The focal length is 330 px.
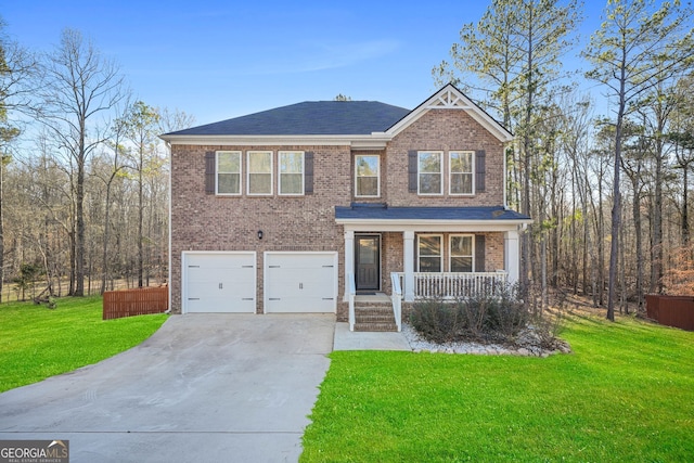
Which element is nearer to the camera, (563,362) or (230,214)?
(563,362)

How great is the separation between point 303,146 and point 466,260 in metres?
7.23

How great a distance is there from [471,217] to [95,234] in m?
25.1

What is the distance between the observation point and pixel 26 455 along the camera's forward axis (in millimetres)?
4117

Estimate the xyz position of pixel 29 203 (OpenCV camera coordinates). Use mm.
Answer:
(-22046, -1960, 23016)

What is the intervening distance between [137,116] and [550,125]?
2513cm

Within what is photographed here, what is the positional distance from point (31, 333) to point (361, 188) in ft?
38.1

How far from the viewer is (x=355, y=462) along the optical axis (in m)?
3.67

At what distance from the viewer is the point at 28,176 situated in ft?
76.4

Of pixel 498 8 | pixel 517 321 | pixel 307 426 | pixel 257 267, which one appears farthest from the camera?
pixel 498 8

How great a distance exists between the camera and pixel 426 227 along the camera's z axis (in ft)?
35.8

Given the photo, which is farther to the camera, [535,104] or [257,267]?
[535,104]

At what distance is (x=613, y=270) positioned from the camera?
1524 cm

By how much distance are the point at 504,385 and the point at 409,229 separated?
5700 mm

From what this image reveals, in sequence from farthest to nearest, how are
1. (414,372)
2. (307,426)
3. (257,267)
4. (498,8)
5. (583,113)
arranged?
(583,113) > (498,8) > (257,267) > (414,372) > (307,426)

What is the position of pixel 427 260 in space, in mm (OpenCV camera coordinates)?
(2943, 1067, 12062)

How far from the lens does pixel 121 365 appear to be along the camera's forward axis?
729 centimetres

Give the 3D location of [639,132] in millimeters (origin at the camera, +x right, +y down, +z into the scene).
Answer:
(14714, -4968, 16672)

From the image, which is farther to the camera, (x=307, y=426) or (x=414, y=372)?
(x=414, y=372)

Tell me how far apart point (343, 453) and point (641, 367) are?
25.3 feet

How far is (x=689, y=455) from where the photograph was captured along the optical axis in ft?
12.8

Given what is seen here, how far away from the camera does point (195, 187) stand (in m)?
11.8

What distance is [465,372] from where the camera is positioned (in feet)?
21.7
